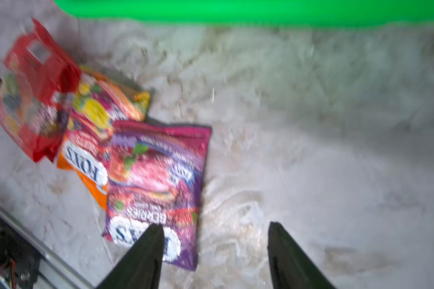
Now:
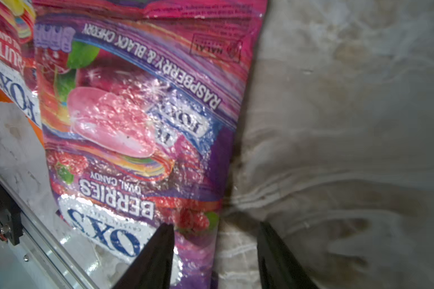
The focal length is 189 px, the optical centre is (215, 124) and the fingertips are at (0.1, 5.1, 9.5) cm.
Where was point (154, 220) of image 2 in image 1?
[166, 222]
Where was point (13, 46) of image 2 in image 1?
[92, 141]
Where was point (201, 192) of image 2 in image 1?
[190, 205]
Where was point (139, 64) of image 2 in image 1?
[165, 152]
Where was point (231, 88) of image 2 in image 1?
[199, 160]
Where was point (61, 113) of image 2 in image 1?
[125, 173]
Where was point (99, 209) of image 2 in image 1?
[136, 223]
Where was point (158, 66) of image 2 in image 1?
[173, 153]
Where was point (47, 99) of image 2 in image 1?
[118, 167]
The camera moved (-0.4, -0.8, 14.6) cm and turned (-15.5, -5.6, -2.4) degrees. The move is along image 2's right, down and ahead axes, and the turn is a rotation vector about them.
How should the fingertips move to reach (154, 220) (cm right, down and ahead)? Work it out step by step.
In image 1: (166, 222)
Lens distortion: small, but non-square pixels can throw off triangulation
Depth by eye ~ 10.8 cm
Right of the camera ~ -3.5 cm
Down from the camera ~ 5.1 cm
Offset = (right, down, depth) - fingertips = (-3.5, 5.1, 10.8) - (0.1, 5.1, 9.5) = (-3.6, 0.0, 1.3) cm
Between the fingers? maybe
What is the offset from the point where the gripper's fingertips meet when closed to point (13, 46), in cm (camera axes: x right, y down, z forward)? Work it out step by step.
In image 1: (92, 141)
Lens distortion: small
With the camera's turn undone = (92, 141) rotated by (15.5, 5.6, 2.4) degrees = (116, 85)
Disparity in x = 116 - 13 = 103 px
Pixels from centre = 116 - 215 = -99 px
Depth = (focal length * move right - pixels from centre * move ahead) / disparity = (189 * (-0.4) - (-99) * 14.6) / 103 = (-75.6 - (-1445.4)) / 103 = 1369.8 / 103 = 13.3 cm
Right of the camera ~ -14.3 cm
Down from the camera ~ -5.1 cm
Offset = (right, down, depth) - fingertips = (-14.3, -5.1, 13.3) - (0.1, 5.1, 9.5) = (-14.4, -10.2, 3.8) cm
Between the fingers? no
